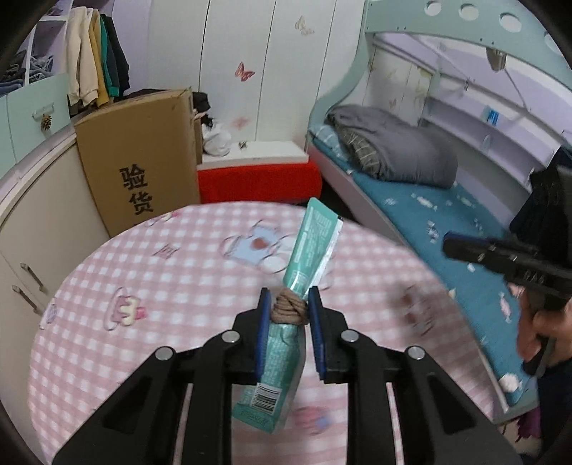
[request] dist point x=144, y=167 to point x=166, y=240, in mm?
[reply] 591 mm
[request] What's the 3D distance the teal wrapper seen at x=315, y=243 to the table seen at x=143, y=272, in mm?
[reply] 205 mm
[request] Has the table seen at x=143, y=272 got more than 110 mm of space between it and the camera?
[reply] yes
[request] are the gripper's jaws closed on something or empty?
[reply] closed on something
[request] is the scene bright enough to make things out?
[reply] Yes, it's brightly lit and easy to see.
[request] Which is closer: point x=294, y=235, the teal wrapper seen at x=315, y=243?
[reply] the teal wrapper seen at x=315, y=243
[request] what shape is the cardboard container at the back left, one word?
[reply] box
